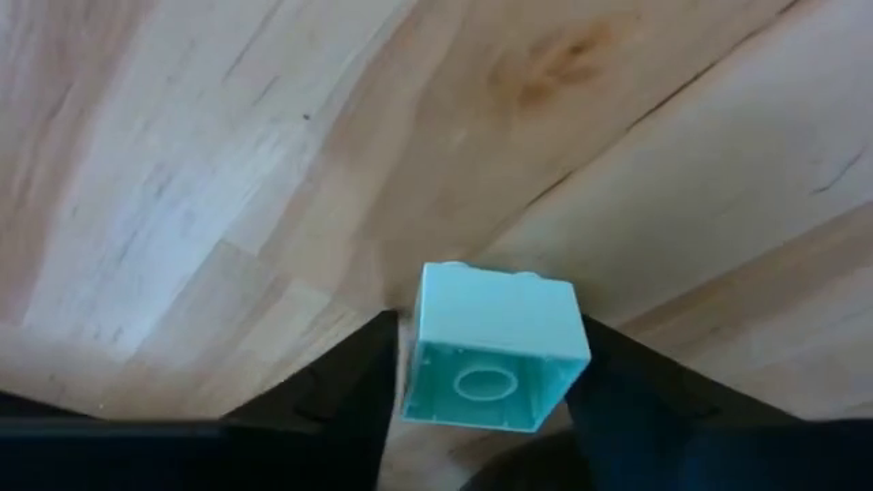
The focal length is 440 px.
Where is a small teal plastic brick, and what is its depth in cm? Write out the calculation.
Location: (501, 353)
Edge pixels: (416, 339), (589, 361)
Size in the image = √((589 - 416)² + (361 - 339)²) = 174 px
True size ≈ 3.2 cm
Depth = focal length × true size / size in the image = 440 × 3.2 / 174 = 8.1 cm
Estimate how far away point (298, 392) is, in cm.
6.5
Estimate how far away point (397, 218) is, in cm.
8.8
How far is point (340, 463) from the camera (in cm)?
6.3
